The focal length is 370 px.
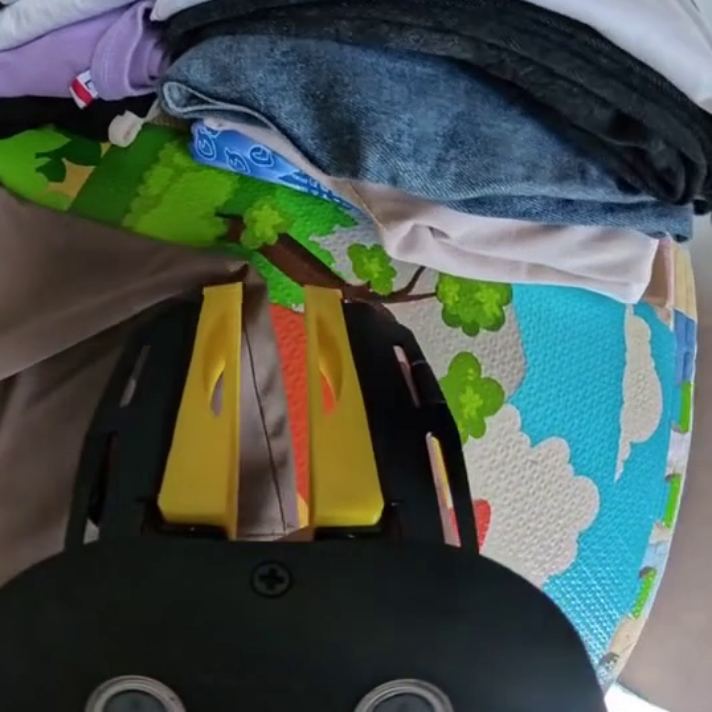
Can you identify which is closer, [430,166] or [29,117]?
[430,166]

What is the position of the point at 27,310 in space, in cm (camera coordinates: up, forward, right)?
(2.4, 19.6, -23.4)

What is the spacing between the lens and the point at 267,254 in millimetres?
259

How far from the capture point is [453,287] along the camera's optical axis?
0.285m

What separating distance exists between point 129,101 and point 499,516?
42.8 cm

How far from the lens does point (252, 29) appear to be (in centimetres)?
14.2

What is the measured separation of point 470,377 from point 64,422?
287 millimetres

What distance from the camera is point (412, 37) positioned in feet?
0.414

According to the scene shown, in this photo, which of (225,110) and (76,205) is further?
(76,205)

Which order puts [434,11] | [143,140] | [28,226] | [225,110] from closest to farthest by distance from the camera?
[434,11] → [225,110] → [28,226] → [143,140]

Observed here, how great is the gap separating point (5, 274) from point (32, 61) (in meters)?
0.180

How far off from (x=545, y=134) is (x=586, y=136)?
0.024m

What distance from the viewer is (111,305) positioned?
211 millimetres

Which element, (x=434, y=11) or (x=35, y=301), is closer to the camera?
(x=434, y=11)

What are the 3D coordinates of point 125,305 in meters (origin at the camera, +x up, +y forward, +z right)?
(0.030, 0.213, -0.152)

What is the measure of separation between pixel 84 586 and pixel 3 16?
39.6 cm

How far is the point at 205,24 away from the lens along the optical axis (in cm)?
14.2

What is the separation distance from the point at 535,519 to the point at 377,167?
26.5 cm

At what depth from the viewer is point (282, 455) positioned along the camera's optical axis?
0.226 m

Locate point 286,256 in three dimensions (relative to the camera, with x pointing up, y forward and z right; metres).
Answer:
(0.073, 0.262, -0.050)

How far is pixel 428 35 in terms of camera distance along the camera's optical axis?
123 millimetres

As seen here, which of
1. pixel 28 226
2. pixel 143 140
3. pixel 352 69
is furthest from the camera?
pixel 143 140

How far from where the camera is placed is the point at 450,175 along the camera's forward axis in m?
0.156
